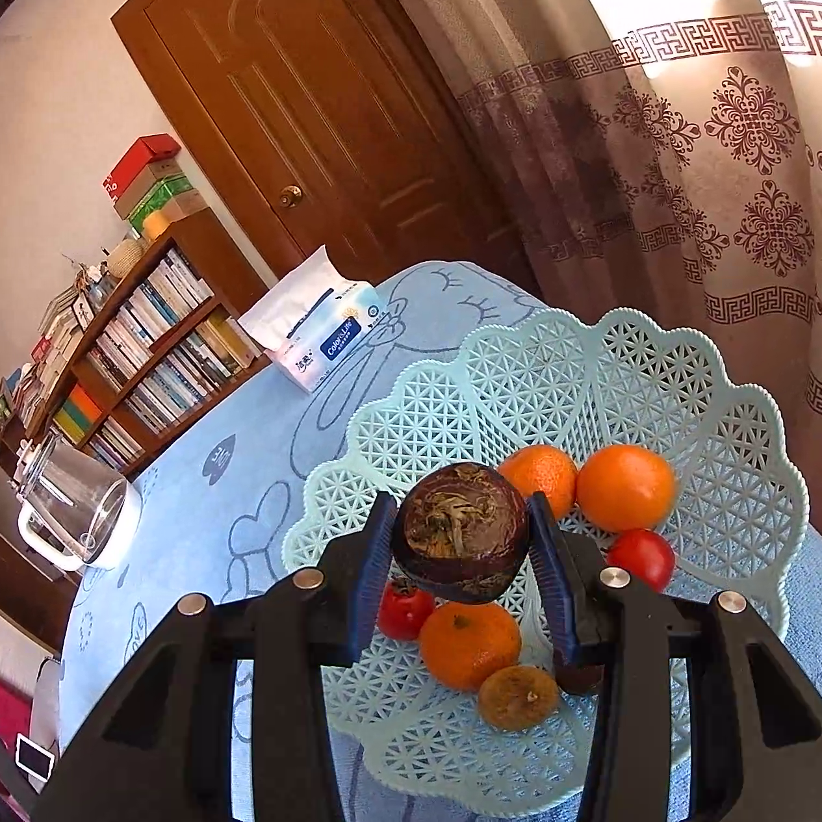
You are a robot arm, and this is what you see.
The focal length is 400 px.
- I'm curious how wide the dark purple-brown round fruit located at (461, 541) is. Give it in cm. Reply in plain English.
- That'd be about 3.8 centimeters.
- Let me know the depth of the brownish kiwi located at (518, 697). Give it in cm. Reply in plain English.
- It's about 10.4 centimeters away.
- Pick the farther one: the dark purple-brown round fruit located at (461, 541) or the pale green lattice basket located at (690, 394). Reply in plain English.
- The pale green lattice basket is deeper.
